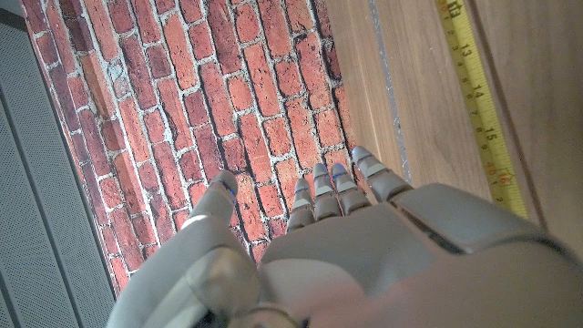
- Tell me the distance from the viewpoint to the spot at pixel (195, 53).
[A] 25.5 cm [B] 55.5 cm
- [B] 55.5 cm
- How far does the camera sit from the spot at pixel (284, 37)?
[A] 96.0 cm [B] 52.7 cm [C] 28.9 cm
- [B] 52.7 cm
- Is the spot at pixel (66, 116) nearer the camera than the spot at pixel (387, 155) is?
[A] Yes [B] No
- [B] No
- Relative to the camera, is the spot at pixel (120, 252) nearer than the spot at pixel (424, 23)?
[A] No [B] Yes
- [A] No
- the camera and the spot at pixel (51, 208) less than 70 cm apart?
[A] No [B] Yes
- [A] No
